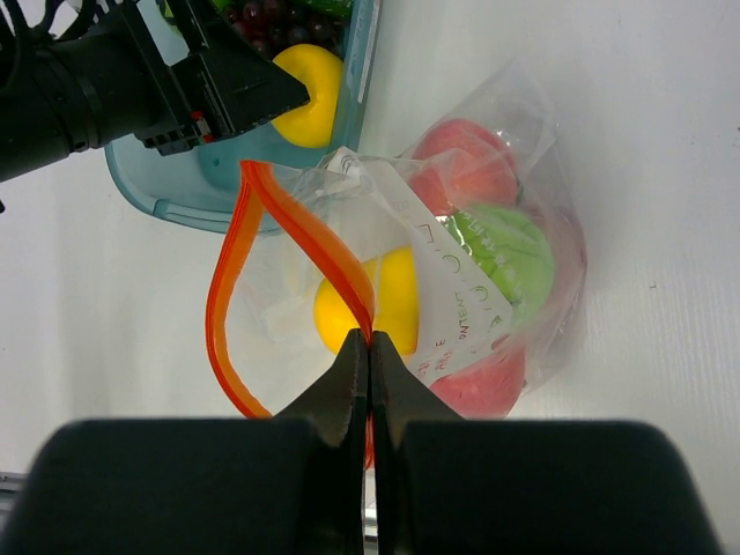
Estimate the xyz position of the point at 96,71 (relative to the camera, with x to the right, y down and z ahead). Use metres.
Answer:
(-0.154, -0.117, 0.247)

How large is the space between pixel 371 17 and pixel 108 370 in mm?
485

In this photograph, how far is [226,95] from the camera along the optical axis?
269mm

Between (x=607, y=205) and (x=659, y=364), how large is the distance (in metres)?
0.125

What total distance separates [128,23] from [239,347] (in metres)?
0.306

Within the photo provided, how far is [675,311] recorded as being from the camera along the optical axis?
0.329m

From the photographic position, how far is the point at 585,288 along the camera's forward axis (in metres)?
0.350

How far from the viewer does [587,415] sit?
1.154ft

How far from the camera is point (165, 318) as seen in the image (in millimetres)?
505

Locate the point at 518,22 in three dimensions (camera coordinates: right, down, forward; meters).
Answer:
(0.117, -0.211, 0.364)

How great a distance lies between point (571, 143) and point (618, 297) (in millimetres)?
124

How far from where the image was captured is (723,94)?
0.316 m

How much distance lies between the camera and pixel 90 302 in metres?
0.547

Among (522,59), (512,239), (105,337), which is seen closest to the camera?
(512,239)

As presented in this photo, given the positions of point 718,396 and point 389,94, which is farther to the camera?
point 389,94

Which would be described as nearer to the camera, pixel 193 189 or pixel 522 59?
pixel 522 59

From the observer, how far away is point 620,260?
1.121 feet

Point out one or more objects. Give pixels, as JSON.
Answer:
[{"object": "yellow fruit", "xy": [387, 306]}, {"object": "red-orange zipper", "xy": [228, 288]}, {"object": "zip-top bag", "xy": [520, 174]}]
